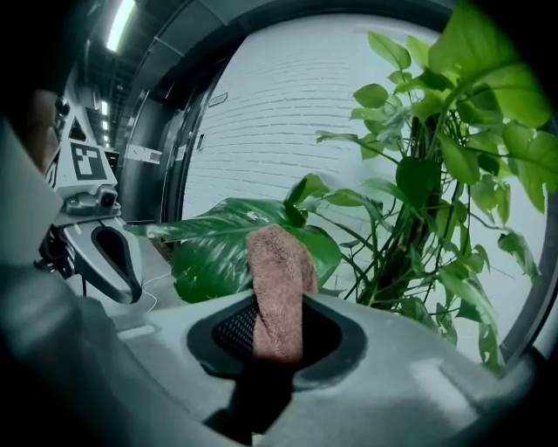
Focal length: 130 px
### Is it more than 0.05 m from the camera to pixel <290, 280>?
yep

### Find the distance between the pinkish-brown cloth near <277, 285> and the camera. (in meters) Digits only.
0.080

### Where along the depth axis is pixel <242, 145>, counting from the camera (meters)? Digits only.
0.805

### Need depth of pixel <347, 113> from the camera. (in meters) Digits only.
0.535

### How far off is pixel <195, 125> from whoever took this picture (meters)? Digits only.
0.977

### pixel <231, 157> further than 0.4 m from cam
yep

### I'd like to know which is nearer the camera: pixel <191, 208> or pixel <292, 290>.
pixel <292, 290>

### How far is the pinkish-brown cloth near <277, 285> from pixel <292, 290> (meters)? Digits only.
0.010

